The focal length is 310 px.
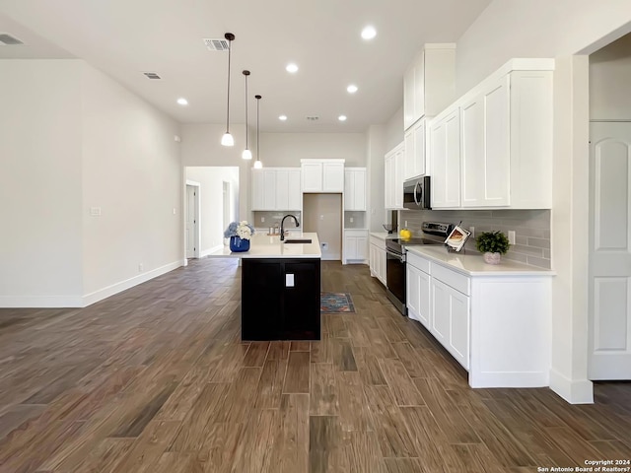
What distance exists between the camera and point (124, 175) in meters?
5.27

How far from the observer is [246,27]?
3529 millimetres

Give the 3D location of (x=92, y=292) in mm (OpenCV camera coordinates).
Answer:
(-3240, 808, 4512)

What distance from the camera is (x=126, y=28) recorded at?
140 inches

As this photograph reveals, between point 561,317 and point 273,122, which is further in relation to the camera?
point 273,122

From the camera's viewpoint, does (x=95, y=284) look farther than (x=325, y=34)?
Yes

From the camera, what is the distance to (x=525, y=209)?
7.88 feet

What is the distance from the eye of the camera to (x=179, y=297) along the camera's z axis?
488cm

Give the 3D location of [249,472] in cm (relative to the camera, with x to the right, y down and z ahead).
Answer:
(-33, 118, 155)

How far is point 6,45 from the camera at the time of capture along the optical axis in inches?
151

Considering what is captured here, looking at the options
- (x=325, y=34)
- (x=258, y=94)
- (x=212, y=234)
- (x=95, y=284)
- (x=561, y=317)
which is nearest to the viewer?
(x=561, y=317)

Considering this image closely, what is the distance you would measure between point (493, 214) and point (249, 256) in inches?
94.9

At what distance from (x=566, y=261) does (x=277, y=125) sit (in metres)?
6.62

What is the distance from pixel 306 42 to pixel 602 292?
12.9 ft

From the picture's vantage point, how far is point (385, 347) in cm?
307

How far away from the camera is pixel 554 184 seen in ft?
7.32

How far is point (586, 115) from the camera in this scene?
2092 millimetres

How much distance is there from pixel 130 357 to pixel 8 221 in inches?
124

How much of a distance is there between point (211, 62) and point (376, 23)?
7.61ft

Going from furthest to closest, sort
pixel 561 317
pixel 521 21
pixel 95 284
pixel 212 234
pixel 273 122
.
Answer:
1. pixel 212 234
2. pixel 273 122
3. pixel 95 284
4. pixel 521 21
5. pixel 561 317

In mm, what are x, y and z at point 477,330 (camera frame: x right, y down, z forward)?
(1188, 689, 2277)

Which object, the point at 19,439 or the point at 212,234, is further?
the point at 212,234

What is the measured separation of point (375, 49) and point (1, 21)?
4.20 m
